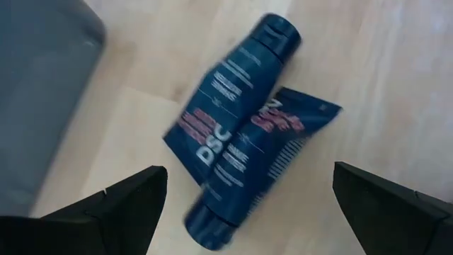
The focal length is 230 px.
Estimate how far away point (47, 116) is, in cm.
15.1
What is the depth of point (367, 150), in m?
0.135
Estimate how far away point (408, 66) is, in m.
0.137
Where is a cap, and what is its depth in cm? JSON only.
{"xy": [274, 32], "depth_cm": 12.2}
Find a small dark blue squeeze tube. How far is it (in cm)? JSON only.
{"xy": [270, 140], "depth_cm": 11.4}
